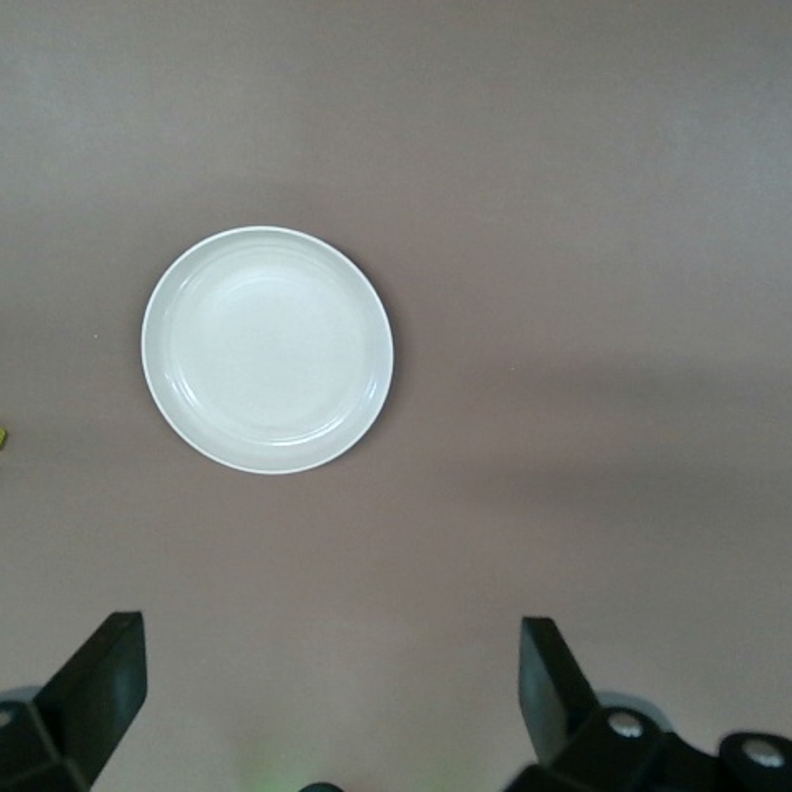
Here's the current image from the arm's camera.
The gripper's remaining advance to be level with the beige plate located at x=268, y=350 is 370mm.
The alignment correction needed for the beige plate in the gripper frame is 78mm to the left and 57mm up.
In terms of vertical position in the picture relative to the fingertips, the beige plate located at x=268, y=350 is further up.
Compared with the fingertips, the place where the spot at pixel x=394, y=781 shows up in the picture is lower.
